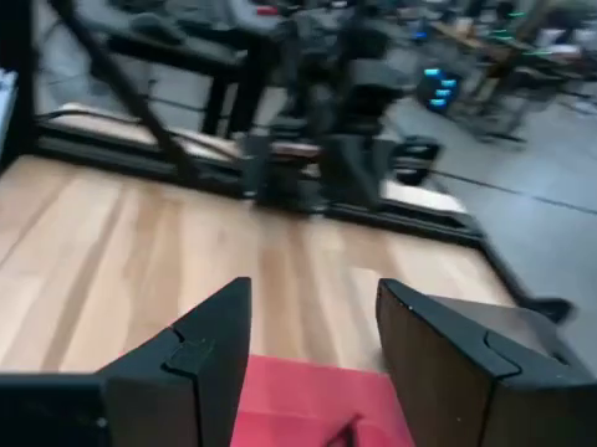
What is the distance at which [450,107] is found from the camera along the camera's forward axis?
515.9cm

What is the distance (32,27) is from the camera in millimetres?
433

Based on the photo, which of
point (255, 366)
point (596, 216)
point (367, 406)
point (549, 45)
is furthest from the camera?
point (549, 45)

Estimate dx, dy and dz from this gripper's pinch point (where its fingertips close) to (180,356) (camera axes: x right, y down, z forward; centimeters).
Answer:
(-2.4, 0.2, -4.6)

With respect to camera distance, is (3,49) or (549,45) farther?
(549,45)

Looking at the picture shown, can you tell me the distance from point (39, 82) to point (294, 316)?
16.40 inches

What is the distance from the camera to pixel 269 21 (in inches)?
37.43

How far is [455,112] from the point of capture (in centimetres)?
517.6

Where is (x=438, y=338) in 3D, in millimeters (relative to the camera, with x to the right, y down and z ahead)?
(25, 20, 73)

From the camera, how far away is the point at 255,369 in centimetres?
31.5

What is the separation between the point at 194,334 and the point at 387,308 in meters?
0.046

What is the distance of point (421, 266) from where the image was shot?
0.621m

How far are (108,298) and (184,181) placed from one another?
0.230 m

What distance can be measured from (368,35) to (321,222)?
11.36 inches

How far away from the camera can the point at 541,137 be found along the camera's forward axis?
555.4 cm

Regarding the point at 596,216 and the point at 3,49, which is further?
the point at 596,216

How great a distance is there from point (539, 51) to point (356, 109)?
510.9 cm

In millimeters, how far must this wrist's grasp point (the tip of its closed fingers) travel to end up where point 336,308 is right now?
389

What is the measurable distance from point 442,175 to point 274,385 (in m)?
3.481

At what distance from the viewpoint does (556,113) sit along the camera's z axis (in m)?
5.670

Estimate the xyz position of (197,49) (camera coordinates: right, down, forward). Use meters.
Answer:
(-0.233, -0.400, 0.915)

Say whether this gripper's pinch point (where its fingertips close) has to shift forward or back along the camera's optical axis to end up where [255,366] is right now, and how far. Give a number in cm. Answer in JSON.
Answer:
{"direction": "forward", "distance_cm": 20.4}

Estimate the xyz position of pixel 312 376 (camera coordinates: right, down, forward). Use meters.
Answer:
(0.011, 0.124, 0.328)

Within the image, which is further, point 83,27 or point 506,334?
point 506,334

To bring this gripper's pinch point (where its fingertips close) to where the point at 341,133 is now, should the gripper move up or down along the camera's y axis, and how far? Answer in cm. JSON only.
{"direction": "up", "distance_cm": 10.6}

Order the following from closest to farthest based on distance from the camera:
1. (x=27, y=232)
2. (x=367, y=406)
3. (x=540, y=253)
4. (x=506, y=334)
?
1. (x=367, y=406)
2. (x=27, y=232)
3. (x=506, y=334)
4. (x=540, y=253)

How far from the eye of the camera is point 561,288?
264.4cm
